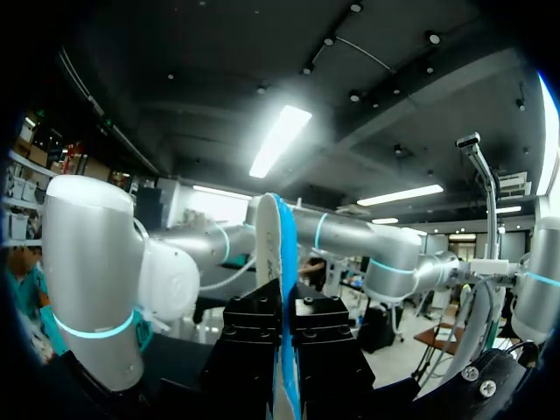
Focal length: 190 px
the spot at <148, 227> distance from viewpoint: 1.43 meters
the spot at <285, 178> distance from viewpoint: 4.42 meters
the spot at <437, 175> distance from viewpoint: 2.86 meters
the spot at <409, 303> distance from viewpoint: 3.10 meters
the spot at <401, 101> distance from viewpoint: 1.34 meters
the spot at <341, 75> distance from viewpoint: 1.62 meters
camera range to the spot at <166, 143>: 3.61 meters
